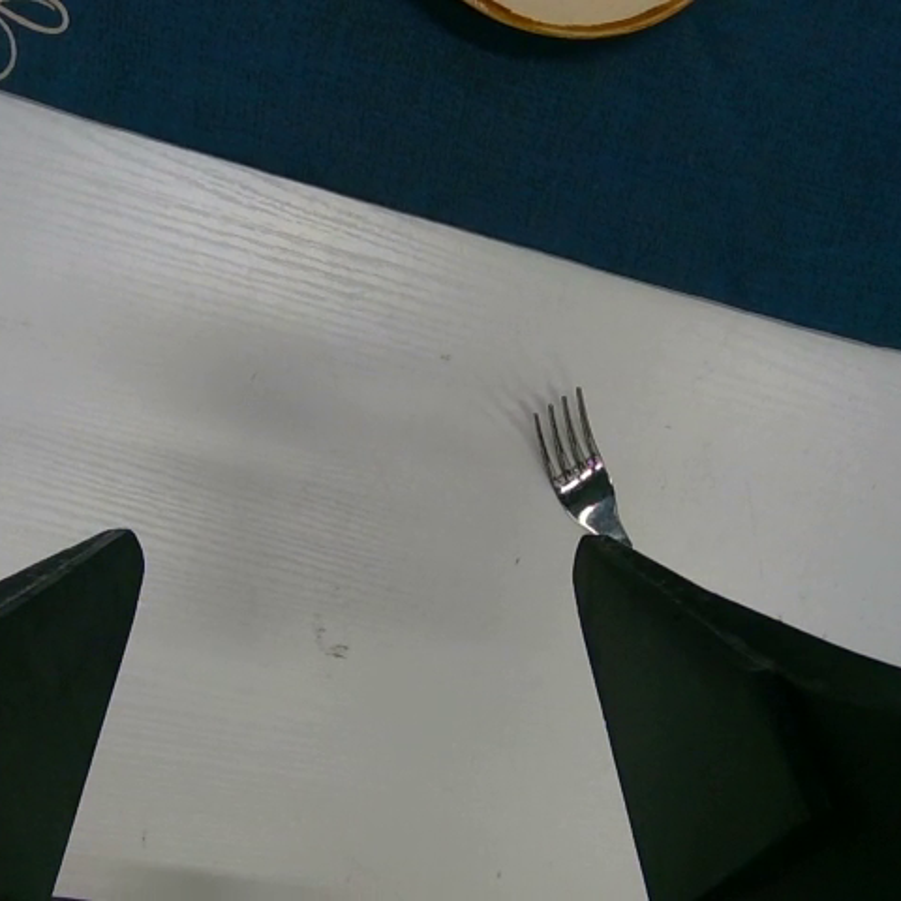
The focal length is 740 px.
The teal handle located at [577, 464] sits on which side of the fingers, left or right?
Right
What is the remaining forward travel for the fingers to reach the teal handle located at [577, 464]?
4.4 in
